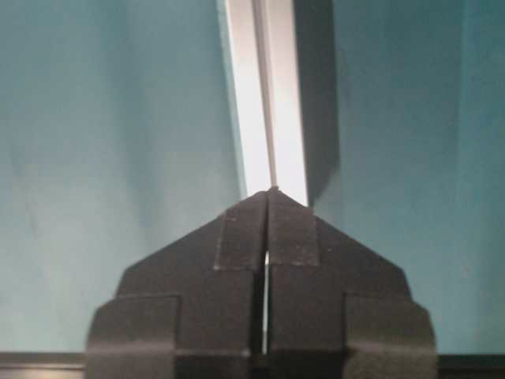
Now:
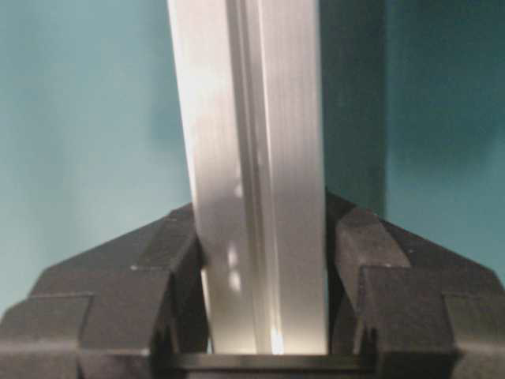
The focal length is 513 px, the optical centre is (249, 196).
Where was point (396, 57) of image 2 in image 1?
out of view
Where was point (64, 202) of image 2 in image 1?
[125, 85]
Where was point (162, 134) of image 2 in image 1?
[193, 33]
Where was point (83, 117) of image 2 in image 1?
[139, 22]
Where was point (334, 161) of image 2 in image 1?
[311, 50]
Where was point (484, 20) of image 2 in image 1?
out of view
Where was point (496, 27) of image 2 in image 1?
out of view
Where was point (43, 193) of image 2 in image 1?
[110, 78]
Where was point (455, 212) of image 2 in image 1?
[396, 86]
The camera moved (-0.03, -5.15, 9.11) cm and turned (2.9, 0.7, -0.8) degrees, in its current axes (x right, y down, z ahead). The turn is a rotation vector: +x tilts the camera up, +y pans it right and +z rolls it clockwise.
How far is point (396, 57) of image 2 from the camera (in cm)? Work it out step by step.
Same point in image 1: out of view, so can't triangulate
Depth ≈ 17.5 cm
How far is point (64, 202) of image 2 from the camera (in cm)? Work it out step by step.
Same point in image 1: (125, 85)
Lens distortion: small
With the camera's turn undone = (125, 85) rotated by (-2.9, -0.7, 0.8) degrees = (121, 110)
Disparity in y = 110 - 202 = -92 px
Pixels from centre = 110 - 196 = -86 px
Depth = (focal length · move down - pixels from centre · move ahead) / disparity = (513 · (-5.15) - (-86) · 9.11) / (-92) = (-2641.95 - (-783.46)) / (-92) = -1858.49 / (-92) = 20.2 cm
